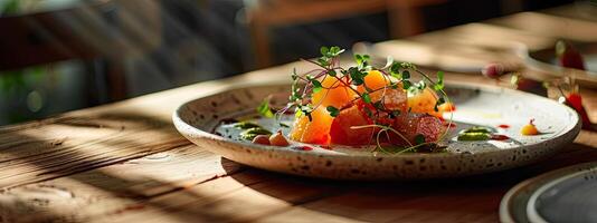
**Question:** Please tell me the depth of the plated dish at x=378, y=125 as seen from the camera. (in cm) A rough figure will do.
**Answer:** 92 centimeters

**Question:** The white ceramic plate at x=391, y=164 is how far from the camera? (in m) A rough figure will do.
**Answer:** 0.87 meters

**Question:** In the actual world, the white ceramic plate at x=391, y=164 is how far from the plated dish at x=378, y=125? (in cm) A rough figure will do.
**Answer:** 5 centimeters

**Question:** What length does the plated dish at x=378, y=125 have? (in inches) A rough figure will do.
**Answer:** 10 inches

